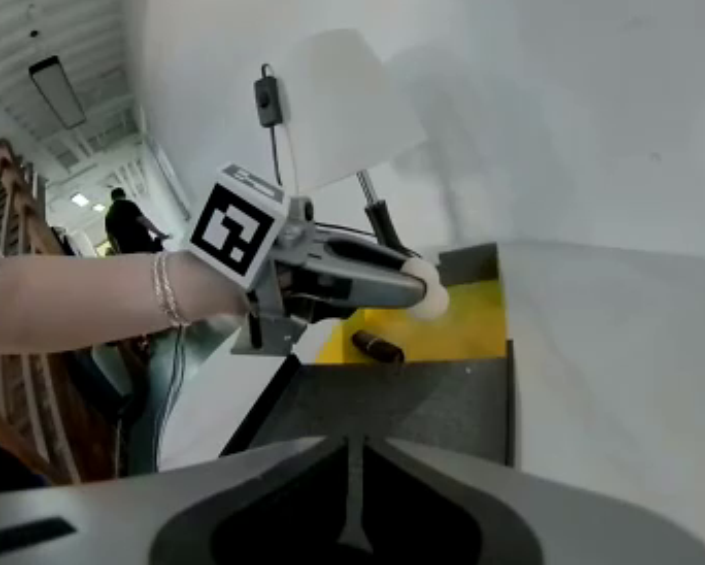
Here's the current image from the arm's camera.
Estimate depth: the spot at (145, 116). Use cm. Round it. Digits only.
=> 233
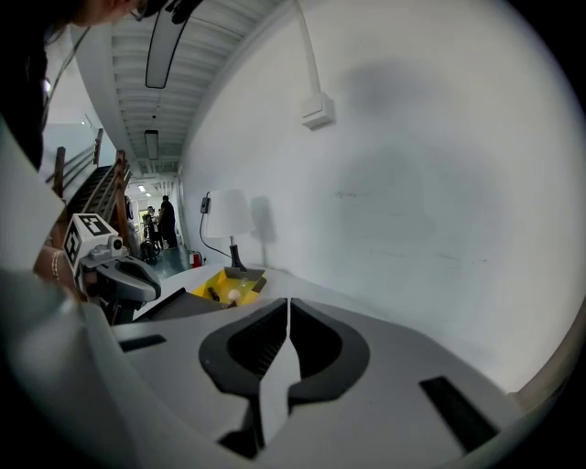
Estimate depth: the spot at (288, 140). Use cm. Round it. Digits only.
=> 46
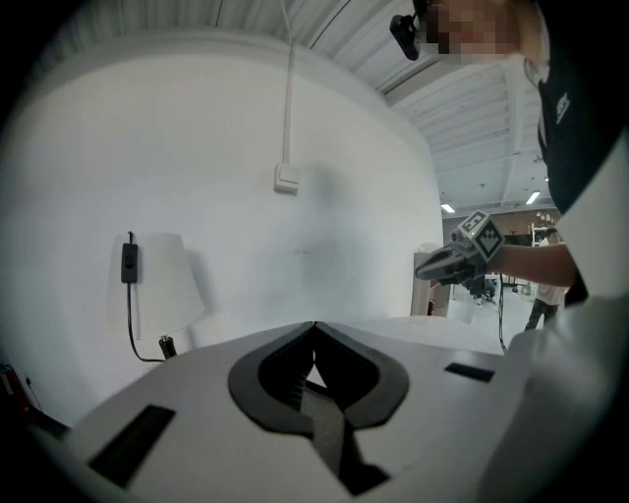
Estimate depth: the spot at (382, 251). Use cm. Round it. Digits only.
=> 81
